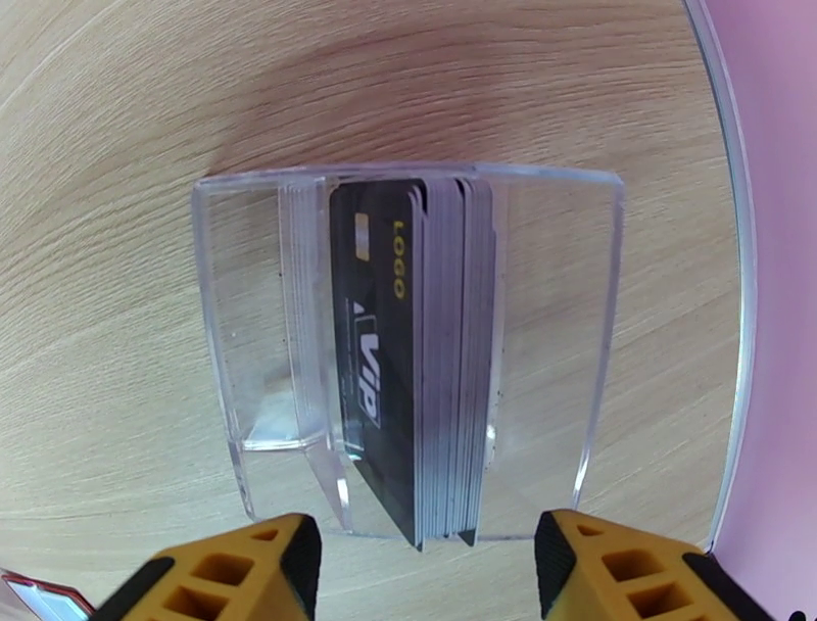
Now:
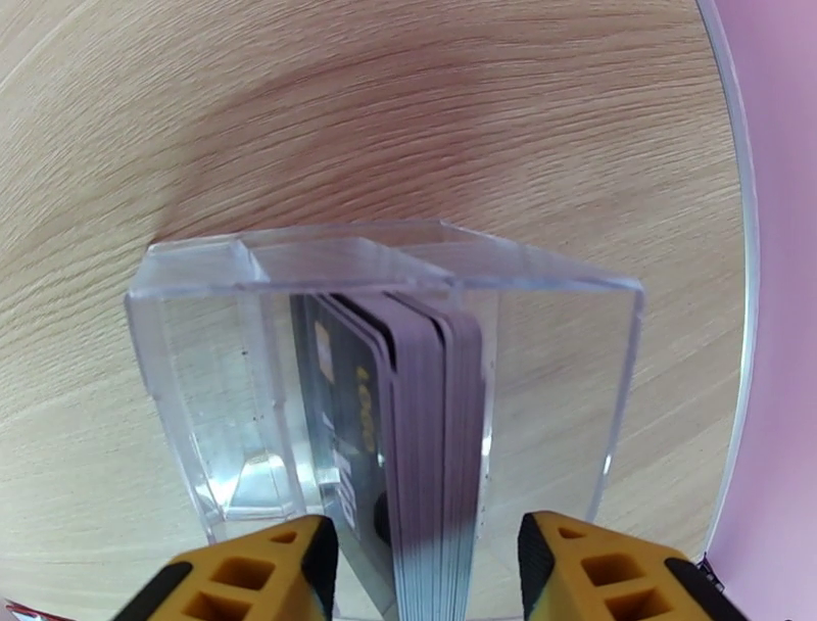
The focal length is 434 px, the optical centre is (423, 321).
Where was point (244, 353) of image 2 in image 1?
[280, 275]
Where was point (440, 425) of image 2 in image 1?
[459, 271]
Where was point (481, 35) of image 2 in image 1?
[493, 20]
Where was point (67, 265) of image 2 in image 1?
[120, 197]
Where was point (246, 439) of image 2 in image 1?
[273, 366]
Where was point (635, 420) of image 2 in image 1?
[638, 371]
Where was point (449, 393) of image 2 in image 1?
[467, 241]
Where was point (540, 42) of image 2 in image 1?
[542, 27]
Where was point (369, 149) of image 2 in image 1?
[400, 106]
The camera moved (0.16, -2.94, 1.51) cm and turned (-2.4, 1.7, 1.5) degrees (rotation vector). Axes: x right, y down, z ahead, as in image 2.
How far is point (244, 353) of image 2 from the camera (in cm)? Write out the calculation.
Same point in image 1: (280, 275)
Lens distortion: too large to triangulate
Depth ~ 12.5 cm
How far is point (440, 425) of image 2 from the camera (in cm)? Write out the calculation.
Same point in image 1: (459, 271)
Lens distortion: small
With the camera's turn undone = (459, 271) rotated by (2.4, -1.7, -1.5) degrees = (445, 252)
Parallax in y = 252 - 425 = -173 px
Pixels from centre = 252 - 321 = -69 px
Depth = (focal length * move down - pixels from centre * move ahead) / parallax = (434 * (-2.94) - (-69) * 1.51) / (-173) = (-1275.96 - (-104.19)) / (-173) = -1171.77 / (-173) = 6.8 cm
